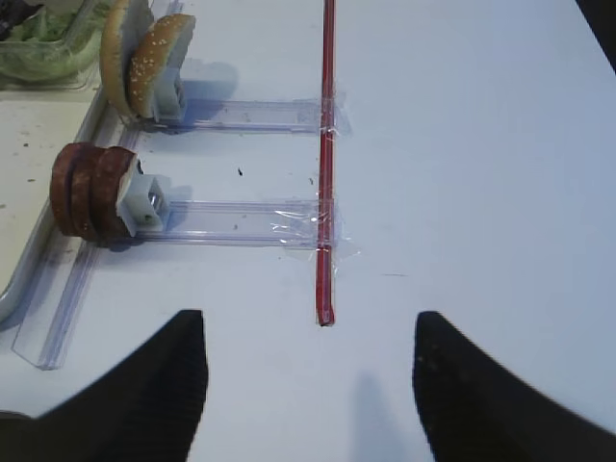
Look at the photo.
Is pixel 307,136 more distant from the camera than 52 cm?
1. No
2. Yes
1

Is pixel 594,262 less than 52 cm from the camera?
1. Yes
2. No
1

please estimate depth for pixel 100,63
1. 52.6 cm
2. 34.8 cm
2

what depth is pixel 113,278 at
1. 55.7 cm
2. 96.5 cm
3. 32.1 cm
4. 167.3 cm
3

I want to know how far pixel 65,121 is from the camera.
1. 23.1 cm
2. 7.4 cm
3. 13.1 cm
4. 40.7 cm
4

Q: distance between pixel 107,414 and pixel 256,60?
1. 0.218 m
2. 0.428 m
2

